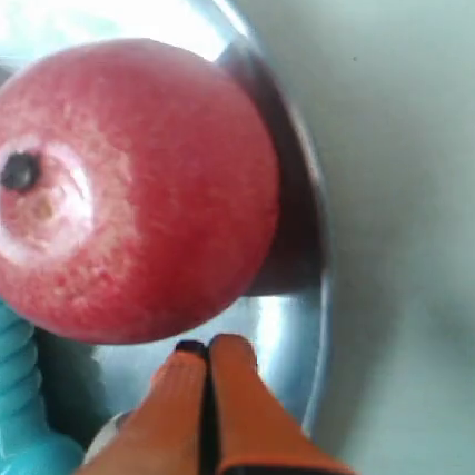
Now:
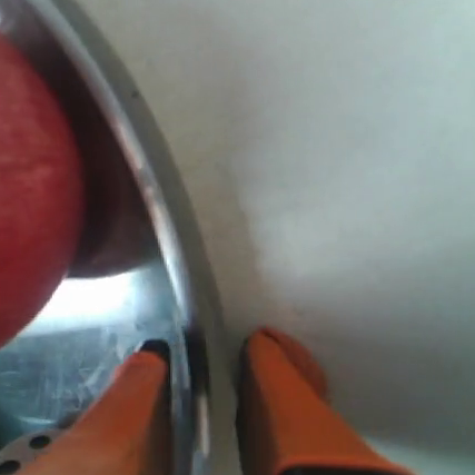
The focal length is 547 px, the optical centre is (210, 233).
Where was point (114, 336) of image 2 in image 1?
hidden
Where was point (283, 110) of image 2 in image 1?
[409, 223]
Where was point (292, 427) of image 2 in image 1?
on the gripper
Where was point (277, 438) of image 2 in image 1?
on the gripper
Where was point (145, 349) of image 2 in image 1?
on the gripper
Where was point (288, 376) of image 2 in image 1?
on the gripper
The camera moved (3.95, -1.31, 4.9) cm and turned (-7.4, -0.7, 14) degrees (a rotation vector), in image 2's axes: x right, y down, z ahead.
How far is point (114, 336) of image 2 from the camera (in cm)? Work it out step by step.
Match in image 1: hidden, so can't triangulate
Depth by eye ≈ 12.6 cm
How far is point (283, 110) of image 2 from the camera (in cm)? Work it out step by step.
Match in image 1: (409, 223)
Lens distortion: small
Corrected for the turn = (409, 223) rotated by (7.4, 0.7, -14) degrees = (403, 102)
Shift in x = 403 - 283 = 120 px
Pixels from centre = 403 - 210 = 193 px
Depth = (focal length · move right - pixels from centre · move ahead) / shift = (547 · 3.95 - 193 · 4.9) / 120 = (2160.65 - 945.7) / 120 = 1214.95 / 120 = 10.1 cm
